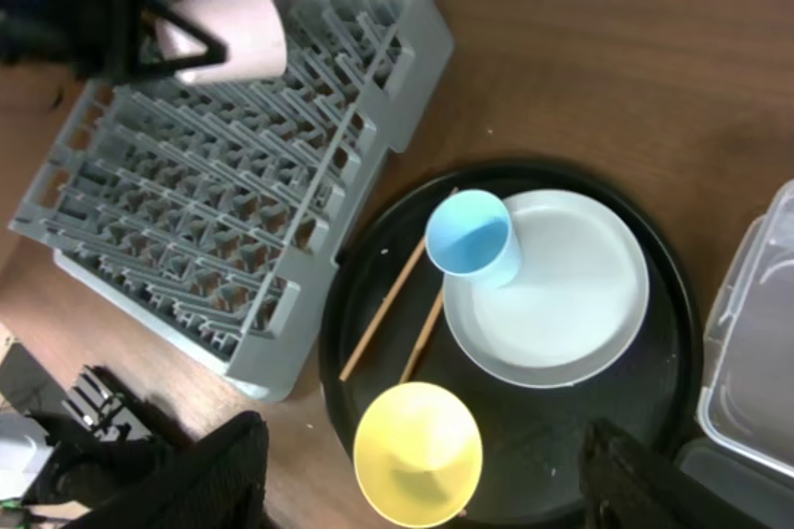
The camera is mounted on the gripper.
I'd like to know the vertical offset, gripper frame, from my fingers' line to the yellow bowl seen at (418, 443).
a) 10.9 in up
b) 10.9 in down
b
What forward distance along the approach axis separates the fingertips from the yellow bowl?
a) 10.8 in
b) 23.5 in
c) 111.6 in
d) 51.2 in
a
